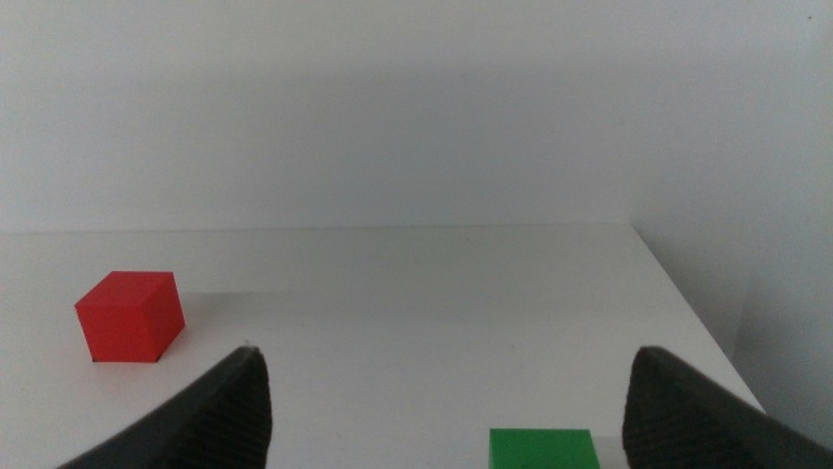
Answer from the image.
Along the gripper's forward direction, how far do the fingertips have left to the green cube near (525, 448)?
133mm
Aligning with the green cube near (525, 448). Lateral correction? Vertical correction?
Right: 45mm; down: 126mm
how much further does the gripper need to advance to be level with the red cube near (128, 310)
282mm
If you want to line up with the red cube near (128, 310), is it a left or a right move?
Left
